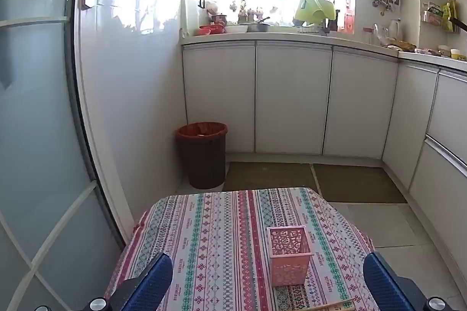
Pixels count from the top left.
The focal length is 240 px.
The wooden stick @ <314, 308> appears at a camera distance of 39.6 cm.
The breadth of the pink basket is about 7.1 cm.
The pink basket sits 46.1 cm from the camera.
